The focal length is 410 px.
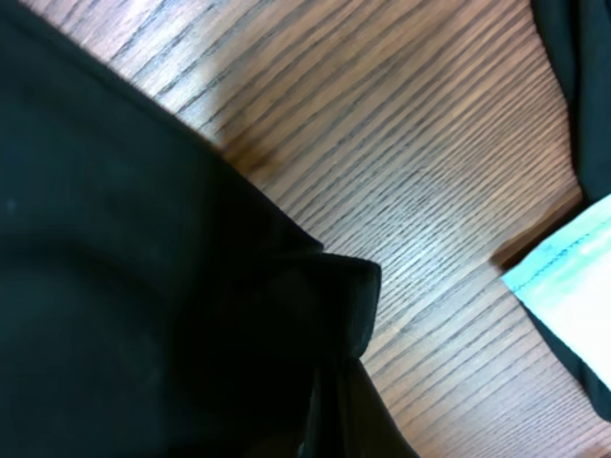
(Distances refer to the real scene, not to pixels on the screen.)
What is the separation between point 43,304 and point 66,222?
39mm

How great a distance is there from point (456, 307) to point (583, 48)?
11.9cm

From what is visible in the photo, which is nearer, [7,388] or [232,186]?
[232,186]

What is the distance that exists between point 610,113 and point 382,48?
8.9 cm

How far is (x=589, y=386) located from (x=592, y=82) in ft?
0.54

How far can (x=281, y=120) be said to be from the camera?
15.2cm

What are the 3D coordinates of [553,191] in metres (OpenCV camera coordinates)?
(0.107, -0.016, 0.172)

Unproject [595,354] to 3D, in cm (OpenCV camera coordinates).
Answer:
(14.2, 6.1, 19.3)

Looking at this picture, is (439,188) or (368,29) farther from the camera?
(439,188)

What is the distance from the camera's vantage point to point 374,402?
6.8 centimetres

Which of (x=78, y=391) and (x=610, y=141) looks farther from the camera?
(x=78, y=391)

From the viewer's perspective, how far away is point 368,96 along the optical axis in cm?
15.0

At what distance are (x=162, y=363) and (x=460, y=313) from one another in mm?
143

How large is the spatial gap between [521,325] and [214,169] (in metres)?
0.17

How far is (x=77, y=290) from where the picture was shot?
6.84 inches

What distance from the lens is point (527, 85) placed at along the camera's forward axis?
152 mm

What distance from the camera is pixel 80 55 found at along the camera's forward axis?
13.8cm

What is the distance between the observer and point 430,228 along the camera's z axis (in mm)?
176

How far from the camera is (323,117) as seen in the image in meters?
0.15

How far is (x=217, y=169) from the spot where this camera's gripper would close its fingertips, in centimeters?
9.3

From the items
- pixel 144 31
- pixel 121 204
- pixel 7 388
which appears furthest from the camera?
pixel 7 388

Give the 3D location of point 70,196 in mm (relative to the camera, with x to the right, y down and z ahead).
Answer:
(-87, -12, 157)

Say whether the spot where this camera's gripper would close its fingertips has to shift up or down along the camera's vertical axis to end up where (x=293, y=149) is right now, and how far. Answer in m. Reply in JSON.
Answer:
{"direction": "up", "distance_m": 0.065}

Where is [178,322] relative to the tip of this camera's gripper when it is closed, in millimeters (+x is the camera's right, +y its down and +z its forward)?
(-61, 7, 92)

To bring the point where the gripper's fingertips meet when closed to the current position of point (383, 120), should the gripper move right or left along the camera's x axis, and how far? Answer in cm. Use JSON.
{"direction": "right", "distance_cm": 2.5}

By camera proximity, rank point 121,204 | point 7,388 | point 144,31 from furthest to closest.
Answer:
1. point 7,388
2. point 121,204
3. point 144,31

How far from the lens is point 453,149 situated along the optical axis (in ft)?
0.53
